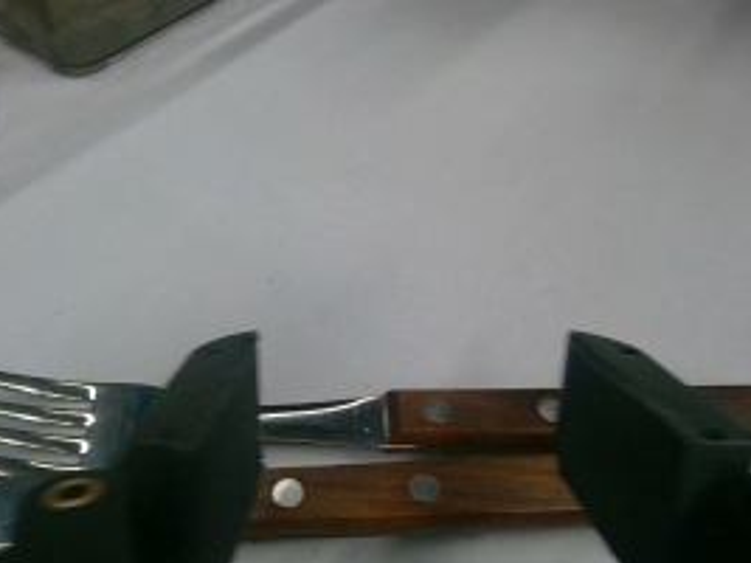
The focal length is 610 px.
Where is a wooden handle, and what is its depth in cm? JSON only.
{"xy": [504, 491], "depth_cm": 12.5}
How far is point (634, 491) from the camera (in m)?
0.078
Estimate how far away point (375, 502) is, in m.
0.121
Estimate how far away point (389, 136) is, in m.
0.205
